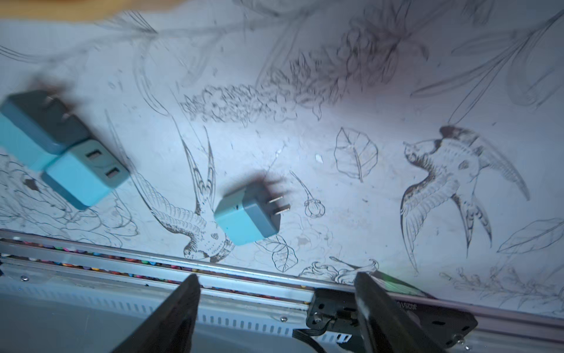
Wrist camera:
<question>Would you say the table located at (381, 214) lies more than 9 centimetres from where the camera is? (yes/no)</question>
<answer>Yes.</answer>
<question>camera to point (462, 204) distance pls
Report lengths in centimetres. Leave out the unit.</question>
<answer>17.7</answer>
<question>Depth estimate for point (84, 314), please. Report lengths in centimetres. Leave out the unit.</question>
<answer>30.2</answer>
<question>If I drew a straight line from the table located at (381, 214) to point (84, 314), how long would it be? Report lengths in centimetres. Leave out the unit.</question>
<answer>44.1</answer>
